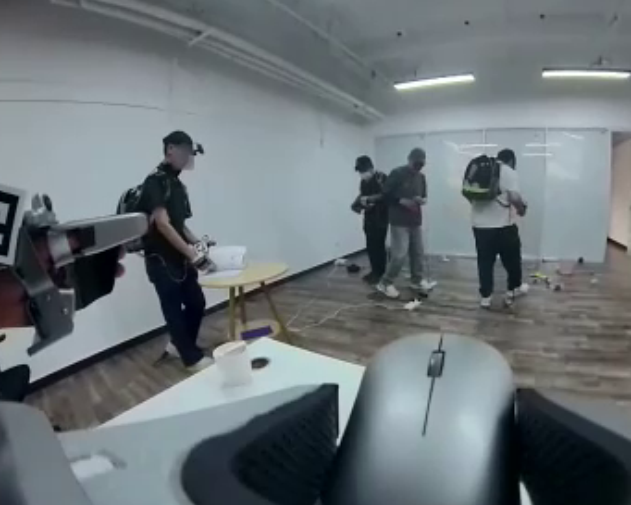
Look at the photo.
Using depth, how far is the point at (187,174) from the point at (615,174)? 666.7 cm.
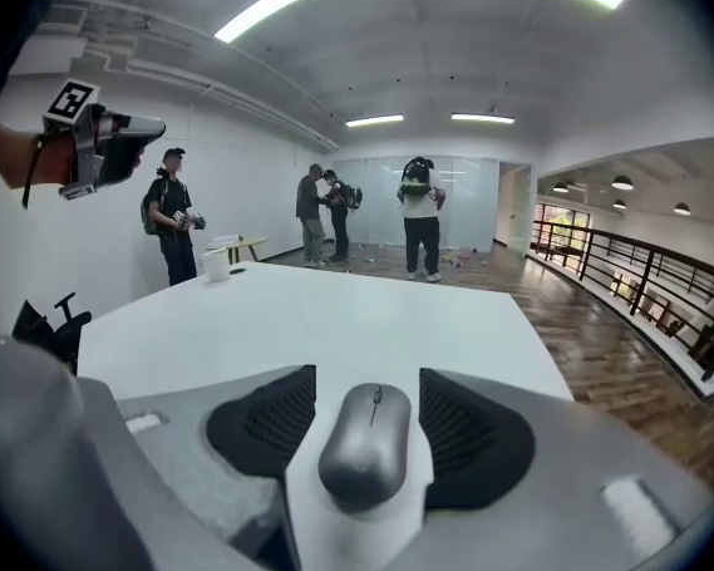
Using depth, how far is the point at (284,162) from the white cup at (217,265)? 368.3 cm.
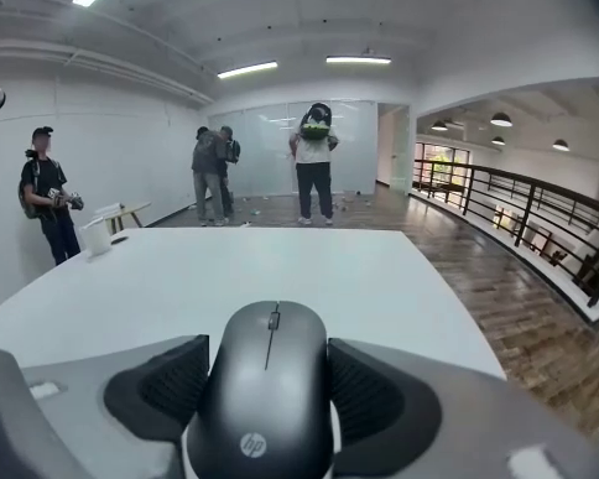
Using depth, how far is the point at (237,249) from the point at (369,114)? 460.8 cm.
